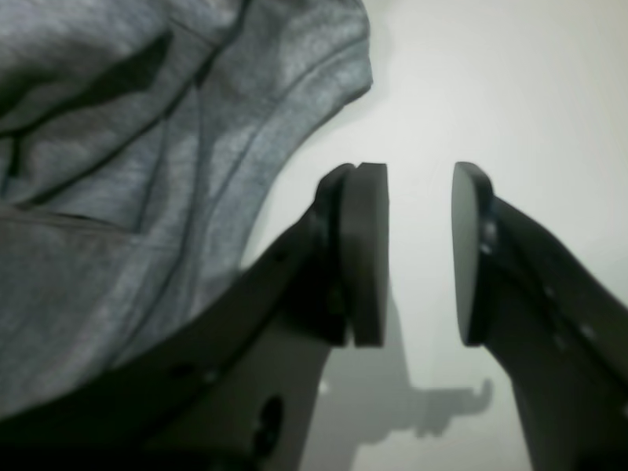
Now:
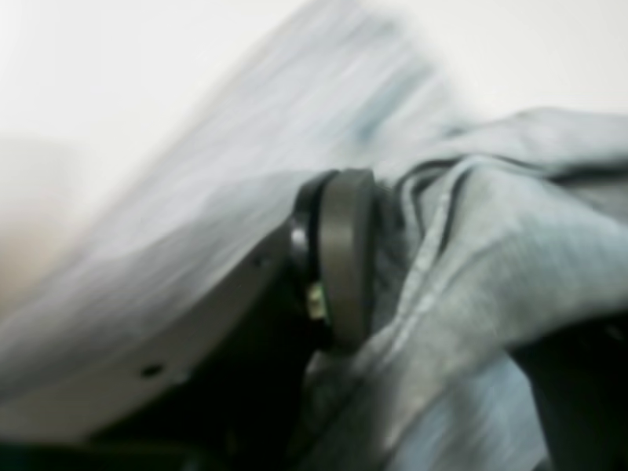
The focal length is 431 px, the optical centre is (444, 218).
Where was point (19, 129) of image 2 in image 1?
out of view
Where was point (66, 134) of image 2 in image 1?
out of view
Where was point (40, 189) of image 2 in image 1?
out of view
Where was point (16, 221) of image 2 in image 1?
out of view
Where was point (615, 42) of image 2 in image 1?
out of view
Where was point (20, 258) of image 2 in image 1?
out of view
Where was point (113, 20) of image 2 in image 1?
out of view
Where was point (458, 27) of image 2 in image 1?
out of view
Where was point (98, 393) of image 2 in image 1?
on the gripper
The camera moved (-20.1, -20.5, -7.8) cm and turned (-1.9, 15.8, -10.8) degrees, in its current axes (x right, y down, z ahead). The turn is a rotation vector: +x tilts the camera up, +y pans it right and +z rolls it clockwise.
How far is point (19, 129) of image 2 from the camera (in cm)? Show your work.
In image 1: out of view, so can't triangulate
Depth ~ 10.9 cm
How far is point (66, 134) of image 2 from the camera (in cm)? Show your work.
In image 1: out of view, so can't triangulate
Depth ~ 11.3 cm
